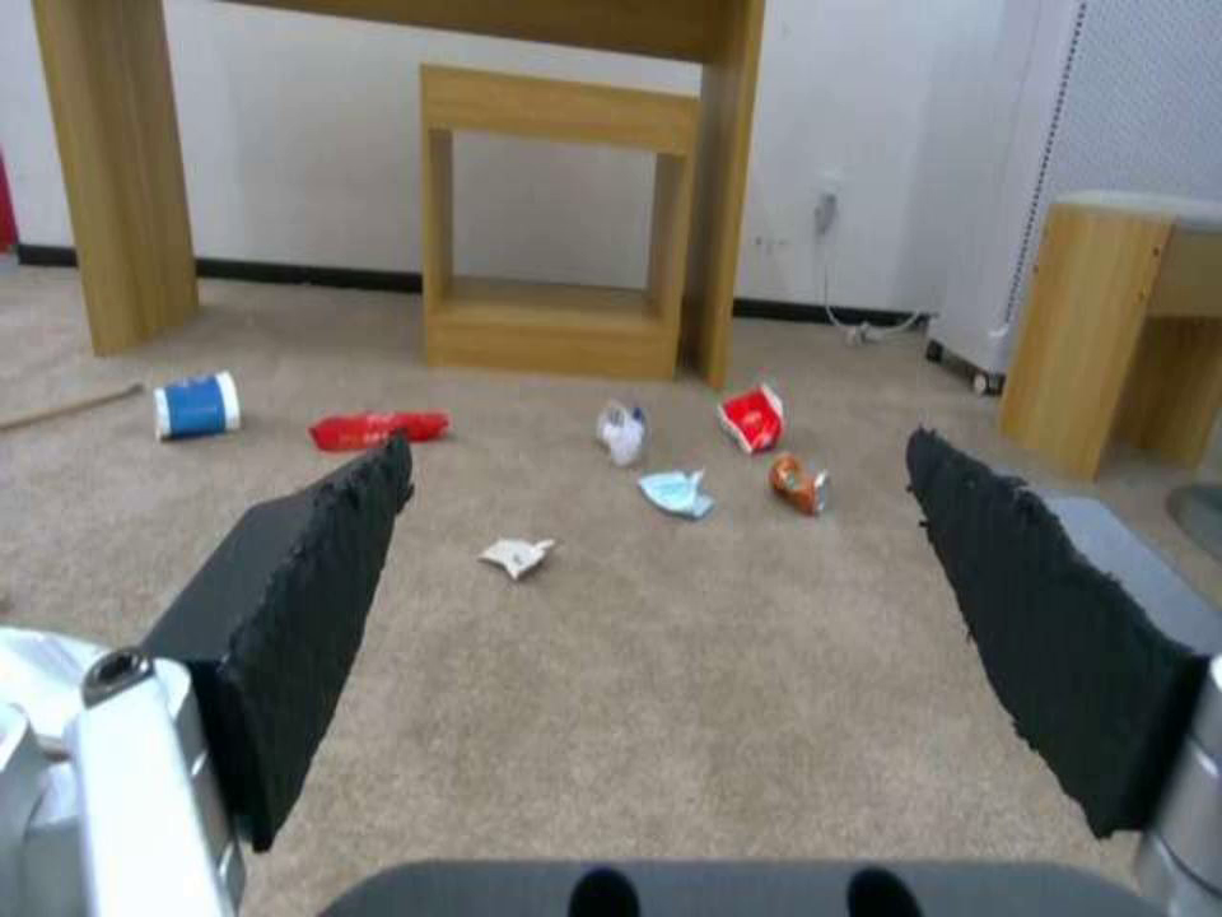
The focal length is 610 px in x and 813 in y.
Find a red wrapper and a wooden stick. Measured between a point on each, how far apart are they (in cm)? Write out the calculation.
Red wrapper: at (358, 431), depth ≈ 101.6 cm
Wooden stick: at (138, 386), depth ≈ 112.1 cm
Gap across the image ≈ 46.2 cm
Depth gap = 112.1 - 101.6 = 10.5 cm
Total distance = sqrt(gap across the image^2 + depth gap^2) = sqrt(46.2^2 + 10.5^2) = 47.4 cm
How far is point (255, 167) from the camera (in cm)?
174.2
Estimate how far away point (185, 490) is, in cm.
87.0
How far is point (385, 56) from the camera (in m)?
1.714
